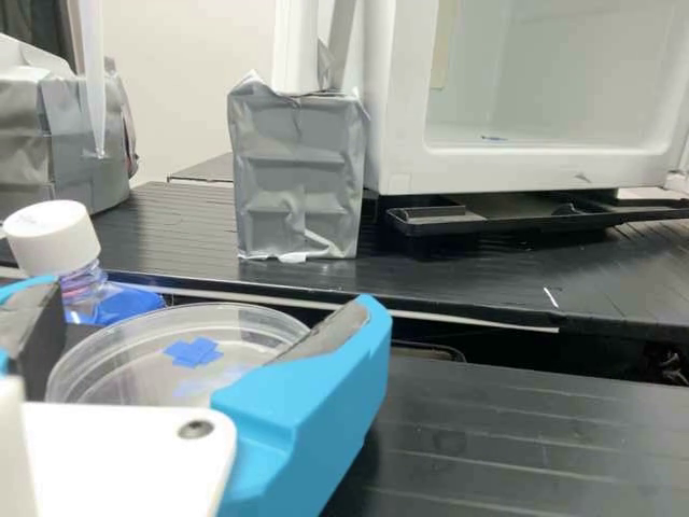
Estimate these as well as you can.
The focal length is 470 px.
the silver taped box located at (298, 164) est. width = 0.088 m
